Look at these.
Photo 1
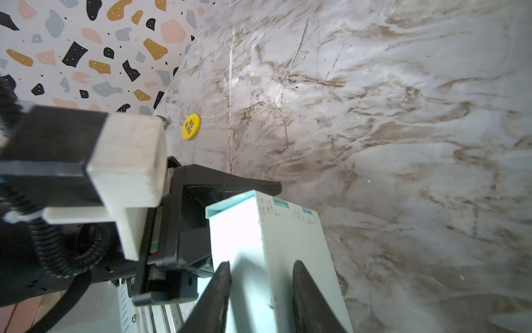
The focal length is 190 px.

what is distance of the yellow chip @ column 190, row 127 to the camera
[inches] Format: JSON {"result_in": 13.9}
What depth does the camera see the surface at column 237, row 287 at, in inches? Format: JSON {"result_in": 3.5}
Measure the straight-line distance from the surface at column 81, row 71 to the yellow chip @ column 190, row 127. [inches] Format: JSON {"result_in": 13.3}
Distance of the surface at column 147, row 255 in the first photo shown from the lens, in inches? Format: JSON {"result_in": 4.8}
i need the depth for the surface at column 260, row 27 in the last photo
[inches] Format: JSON {"result_in": 12.5}
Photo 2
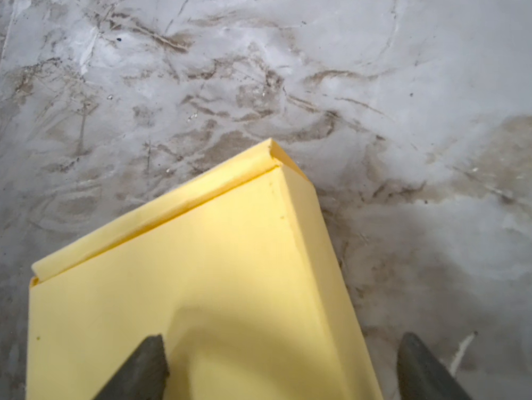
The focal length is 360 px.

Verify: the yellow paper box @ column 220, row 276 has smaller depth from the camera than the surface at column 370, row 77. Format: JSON {"result": true}
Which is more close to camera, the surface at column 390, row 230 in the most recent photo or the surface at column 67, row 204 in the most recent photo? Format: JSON {"result": "surface at column 390, row 230 in the most recent photo"}
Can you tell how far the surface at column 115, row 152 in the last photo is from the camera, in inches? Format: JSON {"result_in": 7.7}
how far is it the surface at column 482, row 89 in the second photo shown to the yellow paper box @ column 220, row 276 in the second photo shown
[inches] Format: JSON {"result_in": 4.4}
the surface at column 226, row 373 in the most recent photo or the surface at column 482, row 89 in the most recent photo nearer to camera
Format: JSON {"result": "surface at column 226, row 373 in the most recent photo"}
